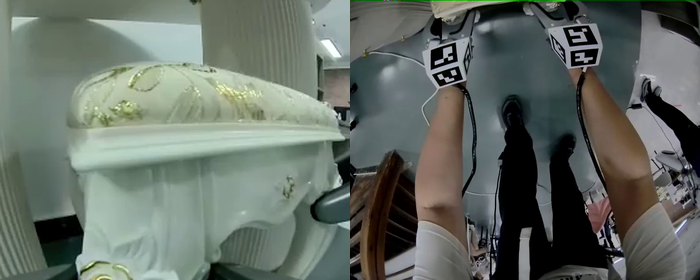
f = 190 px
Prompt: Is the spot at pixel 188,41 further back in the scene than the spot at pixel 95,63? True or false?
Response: True

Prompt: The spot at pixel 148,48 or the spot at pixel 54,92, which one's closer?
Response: The spot at pixel 54,92.

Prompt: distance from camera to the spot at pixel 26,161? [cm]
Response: Looks like 49.4 cm.

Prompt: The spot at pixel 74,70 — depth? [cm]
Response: Looks like 54.4 cm.

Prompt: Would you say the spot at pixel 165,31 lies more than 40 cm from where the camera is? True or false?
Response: True

